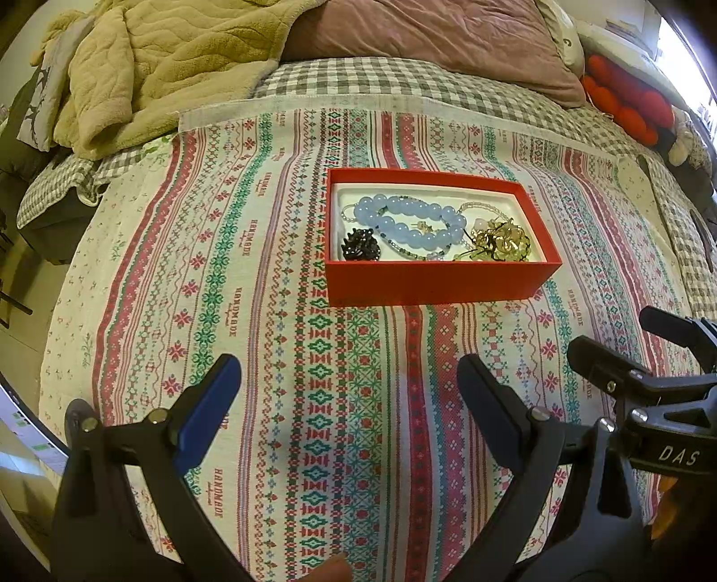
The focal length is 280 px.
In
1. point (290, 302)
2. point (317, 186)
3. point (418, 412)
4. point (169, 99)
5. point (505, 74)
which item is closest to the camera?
point (418, 412)

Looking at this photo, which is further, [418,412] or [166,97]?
[166,97]

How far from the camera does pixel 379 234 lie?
18.5 centimetres

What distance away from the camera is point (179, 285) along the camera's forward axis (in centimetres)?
21.0

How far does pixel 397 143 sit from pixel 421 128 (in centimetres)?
4.0

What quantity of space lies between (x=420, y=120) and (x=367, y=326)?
0.27m

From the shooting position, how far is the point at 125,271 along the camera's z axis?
231mm

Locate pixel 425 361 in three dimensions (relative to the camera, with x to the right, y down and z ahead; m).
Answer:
(0.054, 0.054, 0.180)

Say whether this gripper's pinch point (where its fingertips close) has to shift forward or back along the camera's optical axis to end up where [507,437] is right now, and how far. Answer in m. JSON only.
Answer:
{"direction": "back", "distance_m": 0.071}

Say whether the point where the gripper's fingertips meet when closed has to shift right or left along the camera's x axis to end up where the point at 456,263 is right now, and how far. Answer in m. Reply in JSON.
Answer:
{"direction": "right", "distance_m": 0.065}

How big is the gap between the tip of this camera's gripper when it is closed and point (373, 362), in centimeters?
5.7

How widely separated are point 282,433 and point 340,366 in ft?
0.20

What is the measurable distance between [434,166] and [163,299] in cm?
30.7

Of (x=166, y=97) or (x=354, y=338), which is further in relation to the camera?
(x=166, y=97)

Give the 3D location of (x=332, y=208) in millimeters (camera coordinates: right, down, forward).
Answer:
(-10, -53, 194)

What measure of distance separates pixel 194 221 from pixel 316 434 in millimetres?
231

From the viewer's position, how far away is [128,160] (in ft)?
1.12

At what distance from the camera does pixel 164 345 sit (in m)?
0.18

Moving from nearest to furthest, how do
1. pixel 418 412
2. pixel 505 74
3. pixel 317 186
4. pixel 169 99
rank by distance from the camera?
pixel 418 412
pixel 317 186
pixel 169 99
pixel 505 74

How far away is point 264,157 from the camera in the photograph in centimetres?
30.0

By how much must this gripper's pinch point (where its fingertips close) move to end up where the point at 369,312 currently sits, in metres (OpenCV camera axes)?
(0.016, -0.014, 0.067)

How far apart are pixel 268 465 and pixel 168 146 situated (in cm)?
41.8

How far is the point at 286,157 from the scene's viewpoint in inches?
11.69

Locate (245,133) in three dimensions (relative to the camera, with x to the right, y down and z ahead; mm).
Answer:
(-132, -197, 307)

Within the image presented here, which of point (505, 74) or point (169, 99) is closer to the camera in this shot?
point (169, 99)

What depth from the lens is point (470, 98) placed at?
12.62 inches

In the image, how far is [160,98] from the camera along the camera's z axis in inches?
13.37
